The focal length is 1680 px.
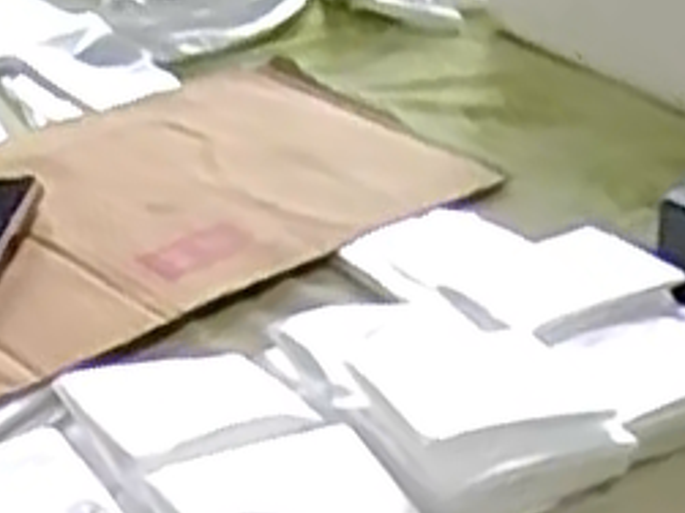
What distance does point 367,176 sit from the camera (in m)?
0.934

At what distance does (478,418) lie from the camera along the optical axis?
2.105 feet

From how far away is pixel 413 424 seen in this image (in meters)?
0.634

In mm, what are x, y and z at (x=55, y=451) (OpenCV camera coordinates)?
(-111, 75, 644)

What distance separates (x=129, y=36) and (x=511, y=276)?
425 mm

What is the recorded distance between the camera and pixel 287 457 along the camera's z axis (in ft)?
2.088

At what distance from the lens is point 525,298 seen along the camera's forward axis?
73.9 centimetres

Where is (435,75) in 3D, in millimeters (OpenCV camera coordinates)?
(59, -116, 1082)

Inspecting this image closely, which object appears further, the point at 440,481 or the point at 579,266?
the point at 579,266

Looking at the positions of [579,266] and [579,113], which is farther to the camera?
[579,113]

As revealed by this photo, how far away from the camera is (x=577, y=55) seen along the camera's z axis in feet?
3.551

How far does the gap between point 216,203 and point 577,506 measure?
305 mm

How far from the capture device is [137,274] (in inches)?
32.32

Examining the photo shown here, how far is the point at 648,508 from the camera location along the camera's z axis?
65.1 cm

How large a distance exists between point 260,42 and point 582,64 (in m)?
0.210

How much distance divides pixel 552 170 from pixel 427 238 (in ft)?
0.460

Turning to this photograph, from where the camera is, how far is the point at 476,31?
3.750ft

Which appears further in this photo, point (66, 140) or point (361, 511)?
point (66, 140)

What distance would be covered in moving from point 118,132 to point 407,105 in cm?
18.1

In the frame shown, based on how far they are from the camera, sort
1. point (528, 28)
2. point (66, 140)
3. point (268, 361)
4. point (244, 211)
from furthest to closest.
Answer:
point (528, 28) → point (66, 140) → point (244, 211) → point (268, 361)

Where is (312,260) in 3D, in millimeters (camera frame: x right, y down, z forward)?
(-15, 2, 826)

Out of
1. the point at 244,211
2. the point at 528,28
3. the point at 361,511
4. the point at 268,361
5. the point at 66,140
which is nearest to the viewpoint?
the point at 361,511
